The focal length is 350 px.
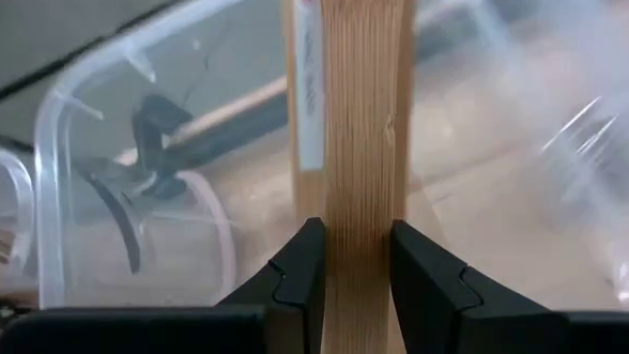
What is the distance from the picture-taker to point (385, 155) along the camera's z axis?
10.1 cm

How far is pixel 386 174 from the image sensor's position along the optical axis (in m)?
0.101

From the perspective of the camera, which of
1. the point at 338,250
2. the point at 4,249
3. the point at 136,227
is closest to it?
the point at 338,250

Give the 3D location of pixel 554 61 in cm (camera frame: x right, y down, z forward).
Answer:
(18.2, -8.8, 25.7)

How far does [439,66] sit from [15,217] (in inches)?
11.23

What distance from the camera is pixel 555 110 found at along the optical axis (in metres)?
0.246

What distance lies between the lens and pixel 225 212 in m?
0.284

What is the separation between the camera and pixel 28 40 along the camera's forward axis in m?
1.804

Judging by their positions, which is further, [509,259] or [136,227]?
[509,259]

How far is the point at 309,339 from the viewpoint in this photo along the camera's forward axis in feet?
0.236

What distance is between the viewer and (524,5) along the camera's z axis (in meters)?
0.269

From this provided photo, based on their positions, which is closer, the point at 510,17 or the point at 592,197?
the point at 592,197

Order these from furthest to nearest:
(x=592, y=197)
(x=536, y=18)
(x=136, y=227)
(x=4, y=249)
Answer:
(x=536, y=18) > (x=592, y=197) > (x=136, y=227) > (x=4, y=249)

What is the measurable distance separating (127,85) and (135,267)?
0.309ft

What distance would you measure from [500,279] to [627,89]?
0.161m

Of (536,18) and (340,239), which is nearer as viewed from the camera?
(340,239)

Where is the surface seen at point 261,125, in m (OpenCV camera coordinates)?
(-0.045, -0.044, 0.300)

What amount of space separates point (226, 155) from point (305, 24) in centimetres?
18.6

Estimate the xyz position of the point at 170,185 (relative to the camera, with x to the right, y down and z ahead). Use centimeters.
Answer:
(-11.0, 0.7, 26.8)

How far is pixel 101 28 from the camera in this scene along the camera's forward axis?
1685 millimetres

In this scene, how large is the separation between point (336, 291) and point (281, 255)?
0.030 m

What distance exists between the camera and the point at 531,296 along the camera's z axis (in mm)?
219

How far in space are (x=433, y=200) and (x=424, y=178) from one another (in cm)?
1.8
